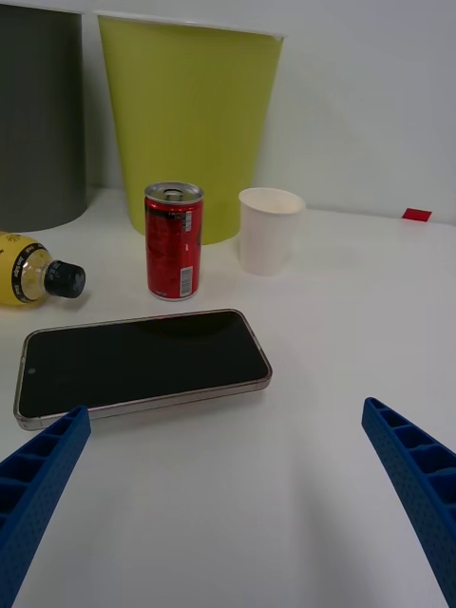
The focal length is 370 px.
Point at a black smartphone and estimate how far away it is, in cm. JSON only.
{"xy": [142, 361], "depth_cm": 25.7}
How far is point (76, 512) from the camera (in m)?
0.207
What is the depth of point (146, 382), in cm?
24.3
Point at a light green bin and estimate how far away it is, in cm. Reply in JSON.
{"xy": [190, 124], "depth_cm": 38.0}
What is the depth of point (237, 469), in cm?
23.7
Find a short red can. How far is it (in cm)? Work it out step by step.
Location: (173, 242)
Edges: (173, 182), (173, 299)
Size in the image = 299 - 182 = 117 px
True size ≈ 11.1 cm
Depth = focal length * true size / size in the image = 370 * 11.1 / 117 = 35.1 cm
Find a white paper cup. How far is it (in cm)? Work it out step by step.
Location: (269, 230)
Edges: (272, 188), (272, 275)
Size in the image = 275 - 188 = 87 px
True size ≈ 10.0 cm
Depth = focal length * true size / size in the image = 370 * 10.0 / 87 = 42.5 cm
